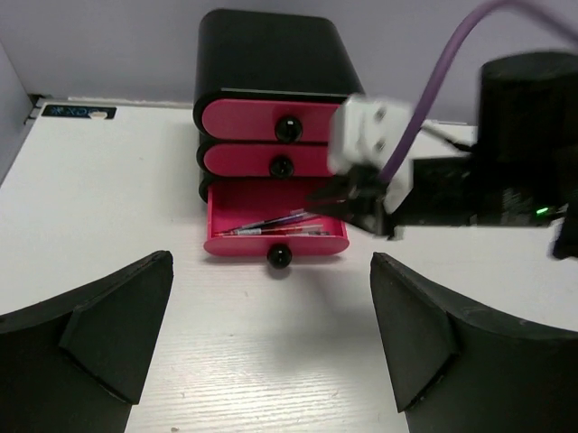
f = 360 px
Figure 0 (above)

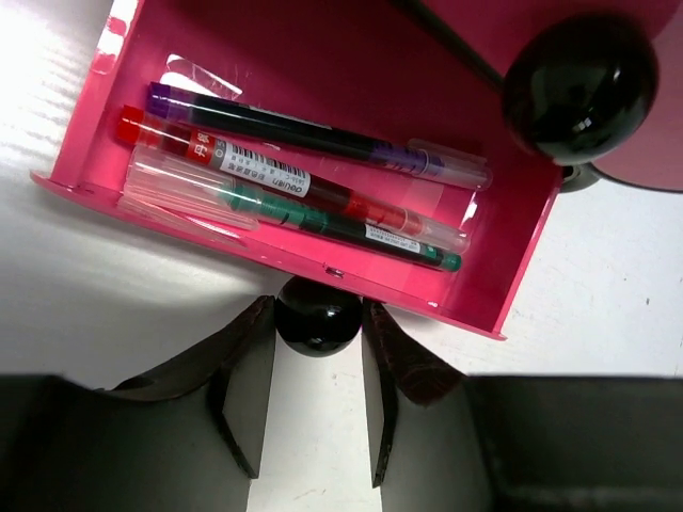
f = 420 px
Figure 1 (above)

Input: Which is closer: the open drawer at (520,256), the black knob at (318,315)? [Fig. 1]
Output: The black knob
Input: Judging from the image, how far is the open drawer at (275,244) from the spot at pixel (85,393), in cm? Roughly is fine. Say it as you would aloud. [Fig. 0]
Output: Thirty-four centimetres
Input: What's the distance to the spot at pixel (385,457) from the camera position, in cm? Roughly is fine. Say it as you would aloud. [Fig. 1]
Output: Eight centimetres
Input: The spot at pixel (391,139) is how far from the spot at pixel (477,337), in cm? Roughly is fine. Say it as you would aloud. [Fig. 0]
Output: Sixteen centimetres
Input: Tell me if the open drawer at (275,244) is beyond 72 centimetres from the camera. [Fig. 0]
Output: Nope
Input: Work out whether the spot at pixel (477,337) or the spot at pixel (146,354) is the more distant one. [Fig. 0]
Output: The spot at pixel (146,354)
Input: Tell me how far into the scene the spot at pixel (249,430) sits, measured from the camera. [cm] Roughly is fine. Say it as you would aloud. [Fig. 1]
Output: Ten centimetres
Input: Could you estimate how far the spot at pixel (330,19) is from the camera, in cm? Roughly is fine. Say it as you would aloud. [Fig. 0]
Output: Fifty-four centimetres
